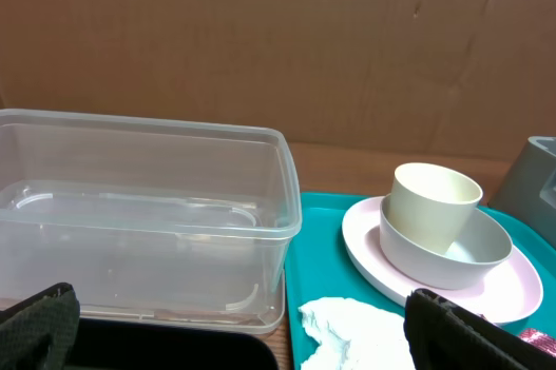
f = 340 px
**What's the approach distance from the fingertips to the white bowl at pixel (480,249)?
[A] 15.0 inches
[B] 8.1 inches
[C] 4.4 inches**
[B] 8.1 inches

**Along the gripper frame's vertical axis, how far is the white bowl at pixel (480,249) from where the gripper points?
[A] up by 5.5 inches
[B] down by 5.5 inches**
[B] down by 5.5 inches

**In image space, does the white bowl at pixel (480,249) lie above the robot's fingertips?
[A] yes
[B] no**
[A] yes

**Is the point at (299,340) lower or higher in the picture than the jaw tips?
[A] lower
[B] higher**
[A] lower

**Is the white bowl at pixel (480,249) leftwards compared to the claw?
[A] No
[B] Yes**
[A] No

